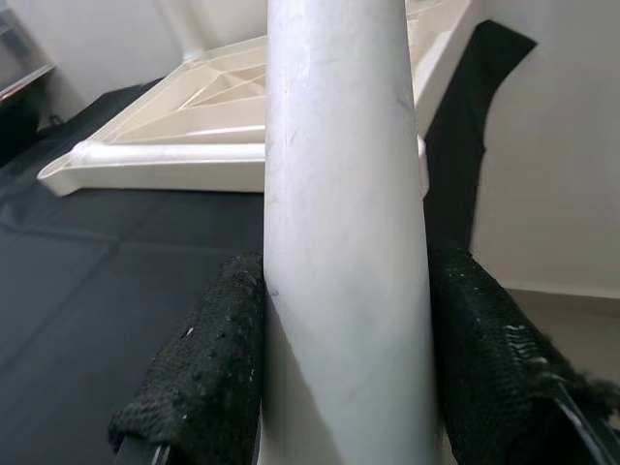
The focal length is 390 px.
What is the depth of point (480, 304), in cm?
6.6
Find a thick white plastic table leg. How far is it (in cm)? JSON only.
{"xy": [350, 387], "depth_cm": 6.9}
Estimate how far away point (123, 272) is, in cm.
33.3
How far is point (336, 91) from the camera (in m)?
0.082
